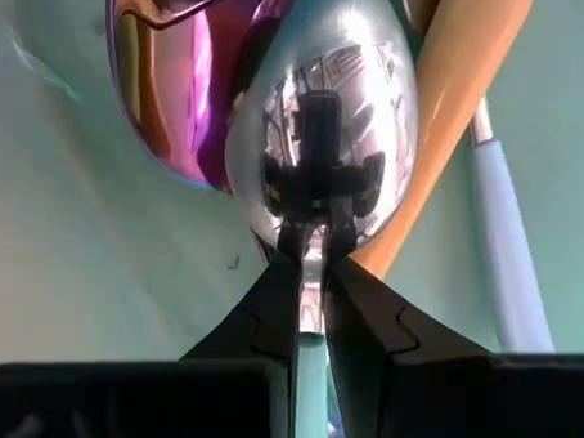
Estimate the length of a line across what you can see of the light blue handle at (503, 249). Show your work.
Real size ≈ 1.3 cm
Endpoints: (483, 255), (526, 244)
Apparent size = sqrt((526 - 483)^2 + (255 - 244)^2) = 44 px
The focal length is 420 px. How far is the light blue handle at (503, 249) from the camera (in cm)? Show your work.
Distance from the camera = focal length * real size / apparent size = 420 * 1.3 / 44 = 12.4 cm
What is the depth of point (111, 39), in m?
0.086
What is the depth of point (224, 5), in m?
0.082
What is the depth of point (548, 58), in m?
0.108
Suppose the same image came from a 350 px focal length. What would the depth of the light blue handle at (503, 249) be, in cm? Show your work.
Distance from the camera = focal length * real size / apparent size = 350 * 1.3 / 44 = 10.3 cm
